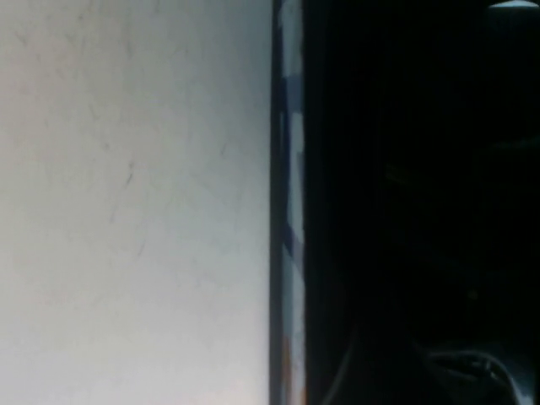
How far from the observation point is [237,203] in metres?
0.134

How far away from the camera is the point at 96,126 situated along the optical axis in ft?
0.414

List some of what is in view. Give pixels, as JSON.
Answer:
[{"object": "glasses", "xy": [468, 367]}]

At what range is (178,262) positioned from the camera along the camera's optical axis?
13.6cm

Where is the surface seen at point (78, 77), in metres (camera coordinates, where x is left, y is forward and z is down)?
(0.045, 0.123, -0.032)

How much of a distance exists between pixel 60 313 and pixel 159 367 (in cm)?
3.0

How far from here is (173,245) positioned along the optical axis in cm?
13.4

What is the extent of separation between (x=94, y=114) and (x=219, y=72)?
0.033 m

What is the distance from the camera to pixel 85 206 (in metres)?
0.130

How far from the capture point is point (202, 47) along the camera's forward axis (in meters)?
0.125

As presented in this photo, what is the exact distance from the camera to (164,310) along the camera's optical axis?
13.8cm

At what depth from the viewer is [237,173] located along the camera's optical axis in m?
0.132

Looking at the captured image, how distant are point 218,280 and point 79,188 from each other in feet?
0.142

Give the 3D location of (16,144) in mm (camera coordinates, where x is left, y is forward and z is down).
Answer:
(60, 125, -16)

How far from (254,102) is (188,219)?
0.035 metres
